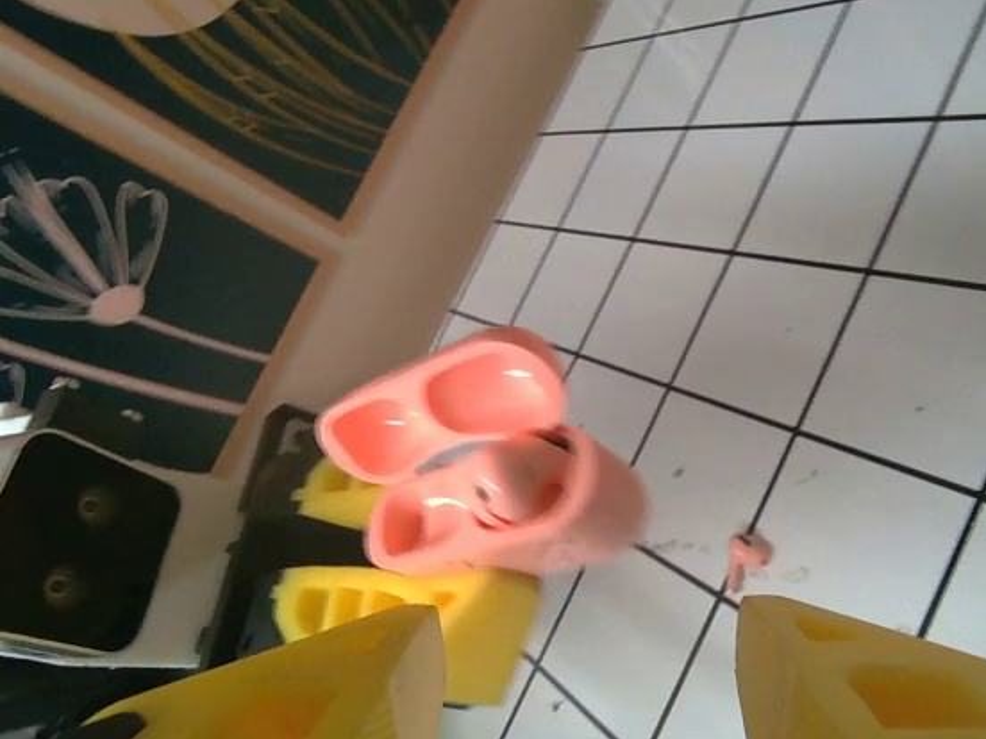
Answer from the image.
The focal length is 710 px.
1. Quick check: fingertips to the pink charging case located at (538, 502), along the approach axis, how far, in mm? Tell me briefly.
Close to 32 mm.
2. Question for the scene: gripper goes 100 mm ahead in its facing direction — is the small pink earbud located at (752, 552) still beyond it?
Yes
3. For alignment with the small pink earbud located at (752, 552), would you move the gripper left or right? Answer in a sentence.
I'd say right.
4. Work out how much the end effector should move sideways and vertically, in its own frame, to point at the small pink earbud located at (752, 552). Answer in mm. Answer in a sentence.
You'd move 93 mm right and 177 mm down.
